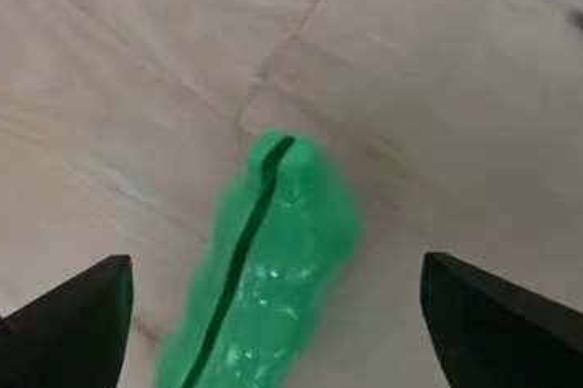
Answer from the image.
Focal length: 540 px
Prompt: You're looking through the wrist camera. How would you move to aim straight at the green pod seen at column 261, row 296, in millimeters?
Response: Adjust 3 millimetres to the left and 5 millimetres down.

Prompt: How far back from the lens is the green pod seen at column 261, row 296, in millimeters?
Response: That's 112 millimetres.

